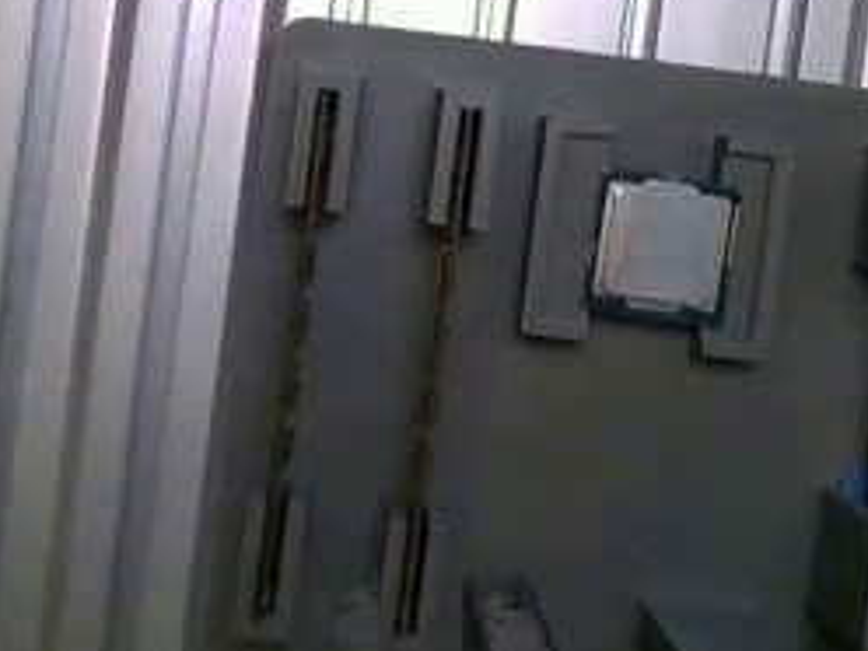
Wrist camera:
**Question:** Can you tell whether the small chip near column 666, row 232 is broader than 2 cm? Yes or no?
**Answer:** yes

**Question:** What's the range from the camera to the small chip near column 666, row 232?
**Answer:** 0.355 m

